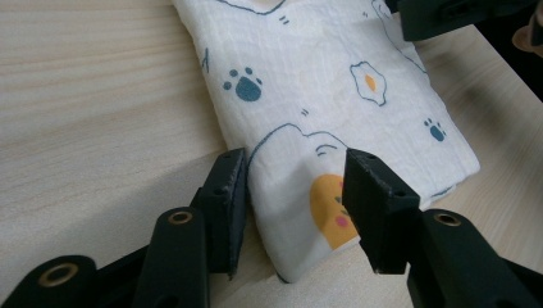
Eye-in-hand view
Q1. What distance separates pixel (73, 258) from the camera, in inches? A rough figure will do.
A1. roughly 2 inches

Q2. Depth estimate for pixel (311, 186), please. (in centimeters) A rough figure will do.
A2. roughly 11 centimeters

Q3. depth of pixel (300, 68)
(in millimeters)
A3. roughly 136 millimeters

